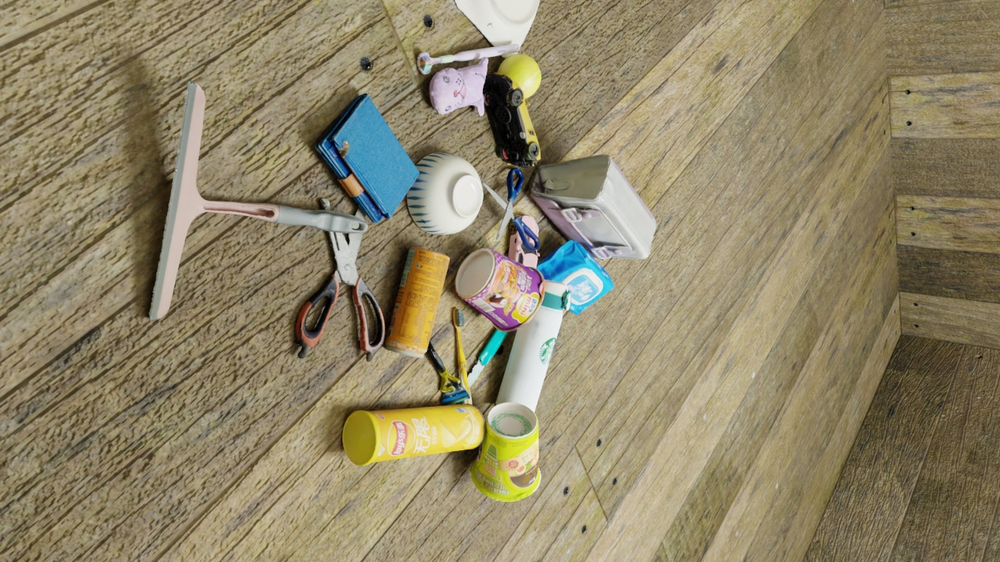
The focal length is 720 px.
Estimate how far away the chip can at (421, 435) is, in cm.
101.0
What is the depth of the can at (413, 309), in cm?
98.4
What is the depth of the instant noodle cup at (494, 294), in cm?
107.2
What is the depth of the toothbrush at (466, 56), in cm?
101.7
